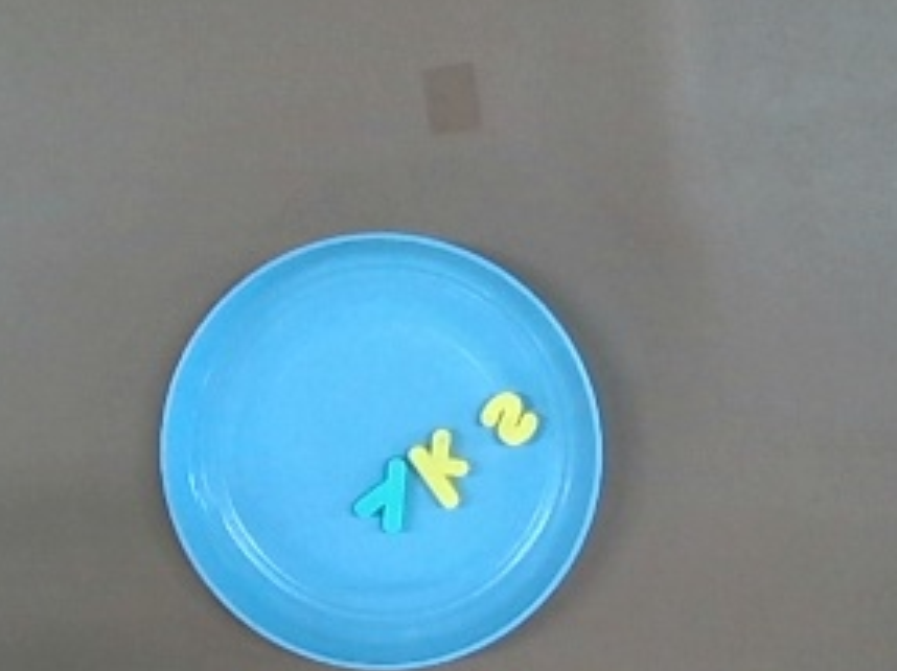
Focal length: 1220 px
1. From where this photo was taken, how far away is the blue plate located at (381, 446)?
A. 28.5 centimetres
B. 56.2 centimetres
B
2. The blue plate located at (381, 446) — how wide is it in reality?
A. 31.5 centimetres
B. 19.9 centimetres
B
